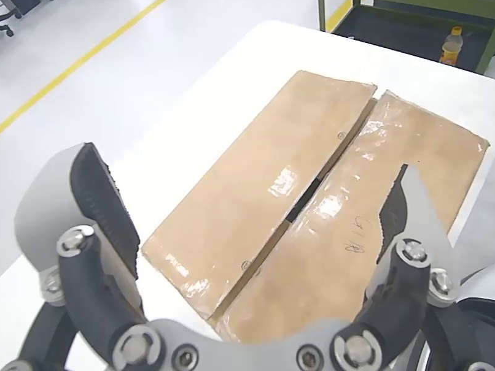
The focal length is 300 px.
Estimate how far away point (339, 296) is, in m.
0.244
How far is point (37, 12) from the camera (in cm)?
285.0
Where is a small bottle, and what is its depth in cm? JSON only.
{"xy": [451, 48], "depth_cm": 107.7}
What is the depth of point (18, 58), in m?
2.380
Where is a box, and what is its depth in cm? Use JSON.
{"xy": [274, 245], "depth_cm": 28.1}
